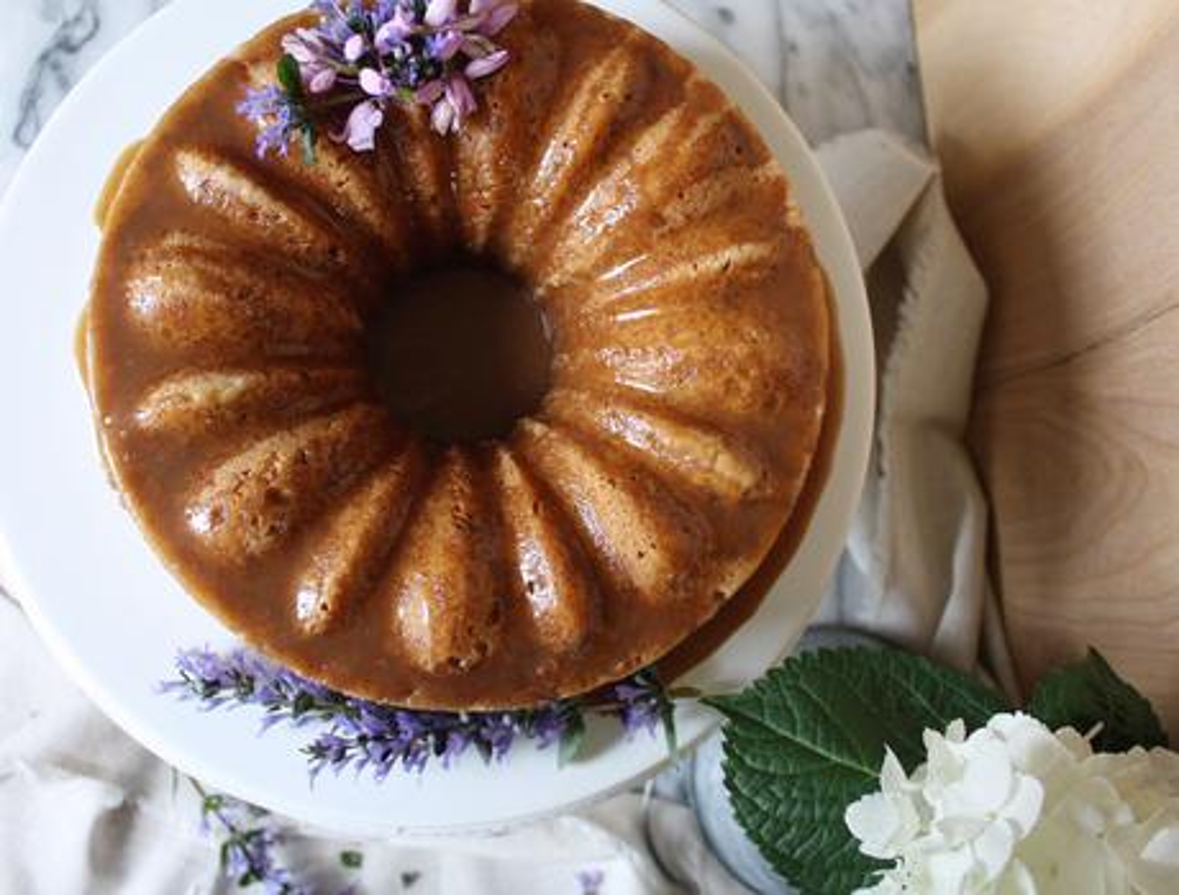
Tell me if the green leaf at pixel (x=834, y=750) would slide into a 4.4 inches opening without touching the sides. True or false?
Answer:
true
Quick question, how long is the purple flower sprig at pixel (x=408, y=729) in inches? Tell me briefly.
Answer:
Around 7 inches, longest side.
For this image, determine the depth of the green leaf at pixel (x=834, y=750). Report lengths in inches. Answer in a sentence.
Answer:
That's 30 inches.
